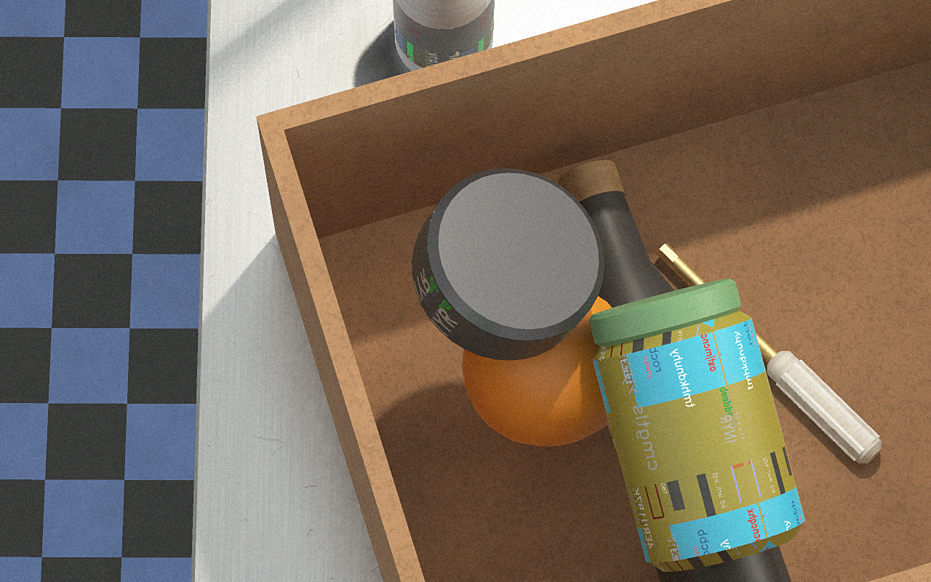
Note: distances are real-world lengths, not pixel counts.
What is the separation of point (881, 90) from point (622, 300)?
196mm

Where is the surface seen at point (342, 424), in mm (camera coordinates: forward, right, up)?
(1588, -59, -63)

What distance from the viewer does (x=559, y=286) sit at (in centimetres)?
152.8

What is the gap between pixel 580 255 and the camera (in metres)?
1.54

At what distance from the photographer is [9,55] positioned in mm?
2520

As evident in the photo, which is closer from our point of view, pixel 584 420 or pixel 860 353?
pixel 584 420

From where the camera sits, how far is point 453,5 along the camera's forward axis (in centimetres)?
163.7

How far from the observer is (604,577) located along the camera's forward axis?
1643mm

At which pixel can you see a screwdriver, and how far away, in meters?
(801,384), 1.656 meters

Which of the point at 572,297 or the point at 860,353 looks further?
the point at 860,353

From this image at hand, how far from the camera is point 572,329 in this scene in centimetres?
153.9

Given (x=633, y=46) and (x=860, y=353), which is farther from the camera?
(x=860, y=353)

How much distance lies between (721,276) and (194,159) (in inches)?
34.49

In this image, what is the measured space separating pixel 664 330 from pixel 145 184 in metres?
1.04

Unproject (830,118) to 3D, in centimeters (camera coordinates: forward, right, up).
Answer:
(171.6, 18.8, 8.9)

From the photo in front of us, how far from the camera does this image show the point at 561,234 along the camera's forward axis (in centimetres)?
153.8

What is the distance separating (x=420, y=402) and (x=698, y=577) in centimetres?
17.7

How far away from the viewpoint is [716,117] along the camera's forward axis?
1708mm
